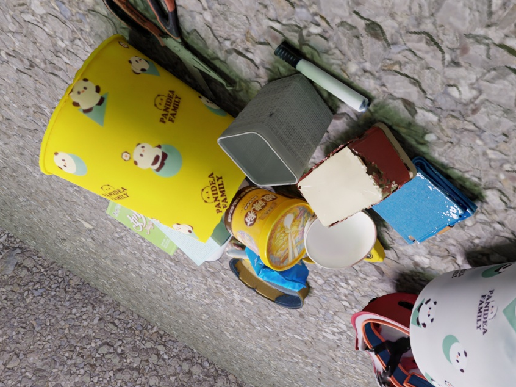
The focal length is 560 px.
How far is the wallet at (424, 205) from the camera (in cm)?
75.2
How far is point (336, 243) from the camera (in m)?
0.853
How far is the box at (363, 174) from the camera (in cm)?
73.9
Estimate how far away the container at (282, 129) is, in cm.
70.9
